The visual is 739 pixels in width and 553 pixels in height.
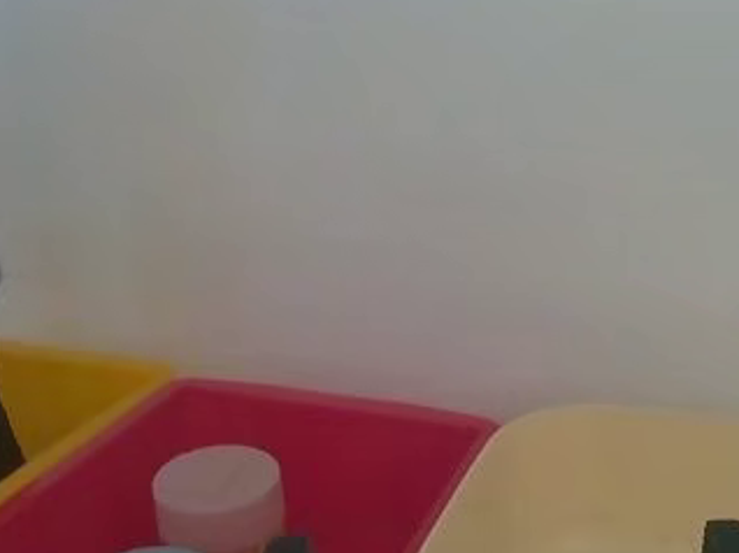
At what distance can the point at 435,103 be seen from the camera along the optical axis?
44.3cm

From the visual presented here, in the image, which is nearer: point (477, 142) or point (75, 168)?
point (477, 142)

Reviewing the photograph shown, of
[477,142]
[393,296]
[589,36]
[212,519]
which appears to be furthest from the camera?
[393,296]

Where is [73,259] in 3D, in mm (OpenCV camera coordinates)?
(-171, -9, 559)

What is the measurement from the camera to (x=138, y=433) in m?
0.45

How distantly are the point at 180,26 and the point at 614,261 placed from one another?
24.5 cm

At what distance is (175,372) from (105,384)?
0.143ft

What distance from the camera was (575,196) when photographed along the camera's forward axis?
1.411 ft

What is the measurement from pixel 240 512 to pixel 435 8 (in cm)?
23.9

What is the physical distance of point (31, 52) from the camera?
522 millimetres

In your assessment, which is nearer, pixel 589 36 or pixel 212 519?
pixel 212 519

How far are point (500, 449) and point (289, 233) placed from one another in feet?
0.57

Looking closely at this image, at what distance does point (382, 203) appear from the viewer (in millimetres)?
473

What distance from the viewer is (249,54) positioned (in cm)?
47.4

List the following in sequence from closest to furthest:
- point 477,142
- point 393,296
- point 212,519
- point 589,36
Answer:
1. point 212,519
2. point 589,36
3. point 477,142
4. point 393,296

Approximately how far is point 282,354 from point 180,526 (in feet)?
0.62

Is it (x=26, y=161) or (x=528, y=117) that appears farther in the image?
(x=26, y=161)

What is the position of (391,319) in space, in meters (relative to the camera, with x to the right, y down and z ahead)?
(0.012, 0.024, 0.494)

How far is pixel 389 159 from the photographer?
0.46m

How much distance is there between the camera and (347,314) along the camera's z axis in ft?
1.65

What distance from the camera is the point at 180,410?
0.47 meters

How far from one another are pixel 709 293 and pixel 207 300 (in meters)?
0.28

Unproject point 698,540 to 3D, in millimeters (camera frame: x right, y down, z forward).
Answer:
(159, 127, 418)
